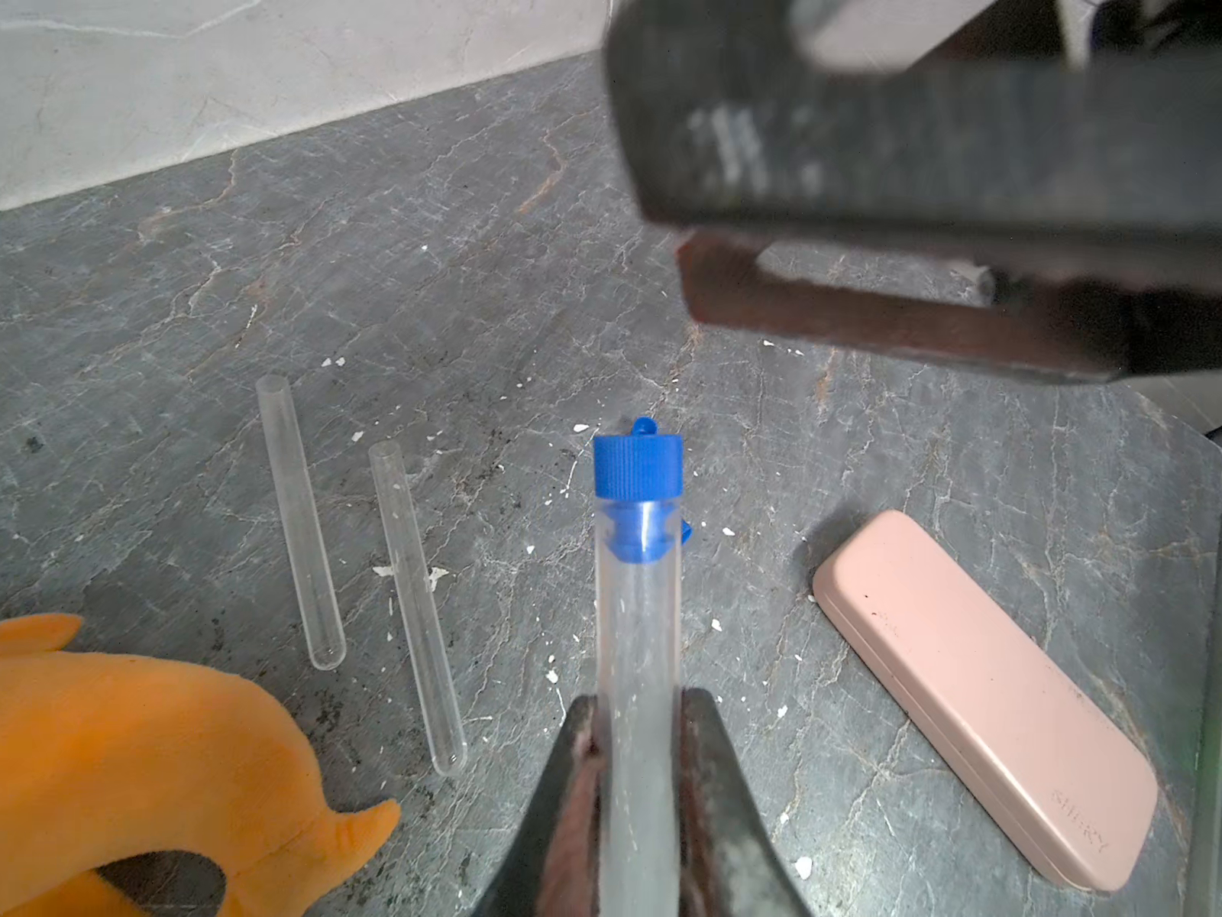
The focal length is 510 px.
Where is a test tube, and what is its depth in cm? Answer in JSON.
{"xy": [396, 504], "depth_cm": 26.6}
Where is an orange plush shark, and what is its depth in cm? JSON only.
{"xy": [80, 759], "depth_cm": 15.2}
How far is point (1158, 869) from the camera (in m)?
0.24
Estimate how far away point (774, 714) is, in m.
0.25
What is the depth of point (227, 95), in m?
0.38
